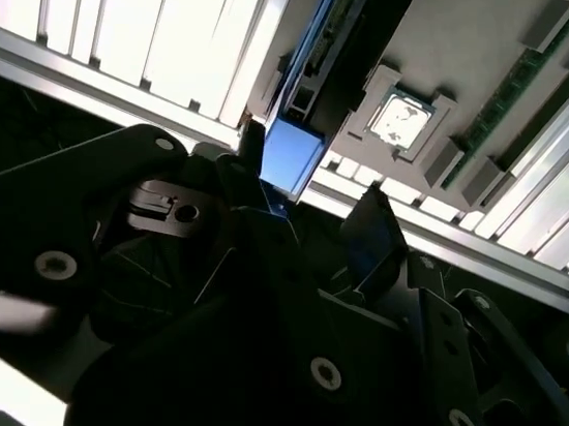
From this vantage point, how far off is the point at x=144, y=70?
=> Around 29.8 cm.
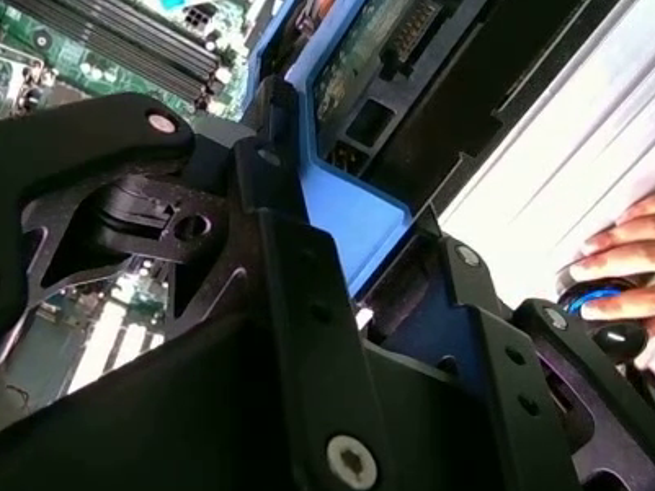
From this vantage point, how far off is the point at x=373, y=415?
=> Around 7.4 cm.
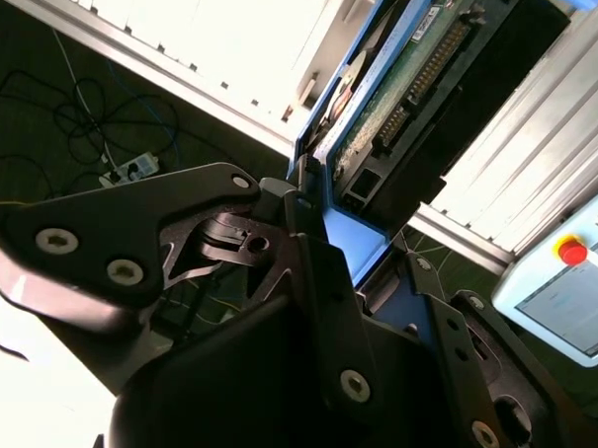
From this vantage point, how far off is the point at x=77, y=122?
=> Around 133.6 cm.
